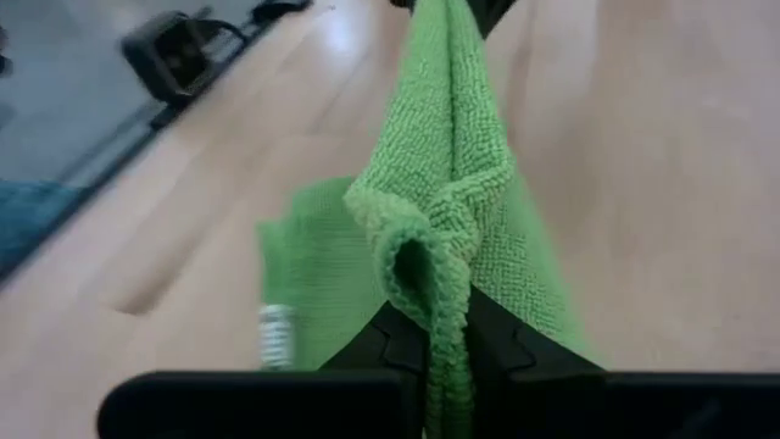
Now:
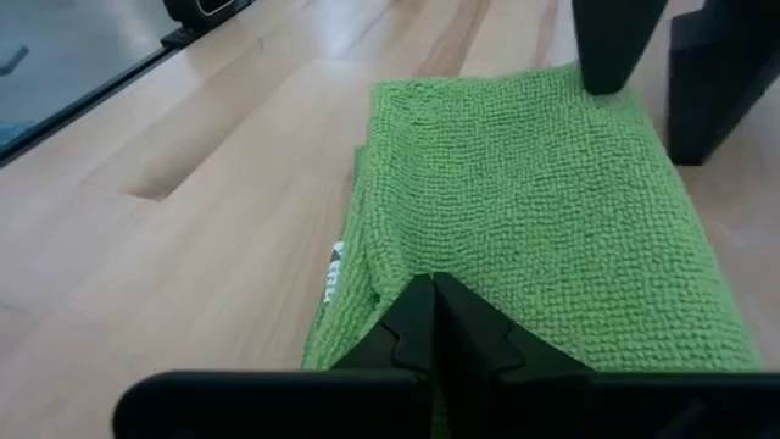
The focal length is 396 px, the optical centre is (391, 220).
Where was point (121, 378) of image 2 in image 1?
out of view
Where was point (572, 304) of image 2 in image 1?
hidden
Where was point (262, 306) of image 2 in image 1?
hidden
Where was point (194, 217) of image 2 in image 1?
[175, 336]
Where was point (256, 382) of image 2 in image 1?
on the gripper
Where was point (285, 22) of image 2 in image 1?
[263, 88]
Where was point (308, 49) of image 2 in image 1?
[284, 122]
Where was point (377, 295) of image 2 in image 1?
hidden
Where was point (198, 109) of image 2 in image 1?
[179, 204]
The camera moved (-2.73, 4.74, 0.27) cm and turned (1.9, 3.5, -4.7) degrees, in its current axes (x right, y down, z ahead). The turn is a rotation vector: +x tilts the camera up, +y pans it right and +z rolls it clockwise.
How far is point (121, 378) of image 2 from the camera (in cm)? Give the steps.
In image 1: out of view, so can't triangulate
Depth by eye ≈ 11.3 cm
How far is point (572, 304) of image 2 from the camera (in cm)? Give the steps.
In image 1: hidden, so can't triangulate
Depth by eye ≈ 11.1 cm
